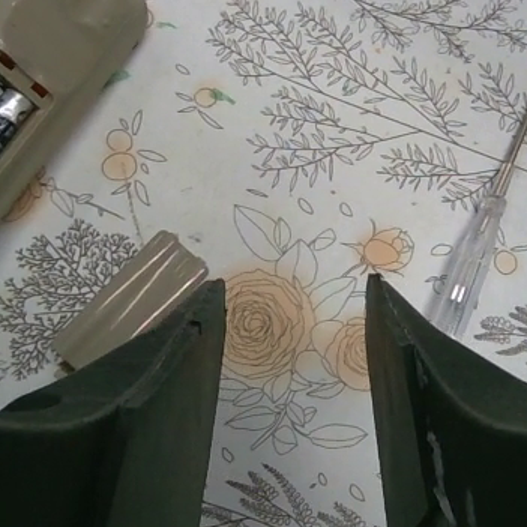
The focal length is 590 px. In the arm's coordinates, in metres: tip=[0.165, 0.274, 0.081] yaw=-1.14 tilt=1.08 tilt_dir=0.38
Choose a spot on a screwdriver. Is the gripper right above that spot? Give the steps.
Screwdriver: pixel (469, 265)
Going straight down, the gripper lands at: (282, 309)
Error right in the image ≈ 0.070 m
Error up in the image ≈ 0.016 m
Image right, in the arm's axes = (cos(yaw), sin(yaw)) = (cos(-1.14), sin(-1.14)) = (0.418, -0.909)
Image up, in the arm's axes = (-sin(yaw), cos(yaw)) = (0.909, 0.418)
Move = error right × image right + error up × image up = 0.070 × (0.418, -0.909) + 0.016 × (0.909, 0.418) = (0.044, -0.057) m
New position = tip + move = (0.165, 0.274) + (0.044, -0.057) = (0.209, 0.217) m
Length of the move = √(0.044² + (-0.057)²) = 0.072 m
Lined up (within 0.02 m)? 0.072 ≥ 0.02, so no
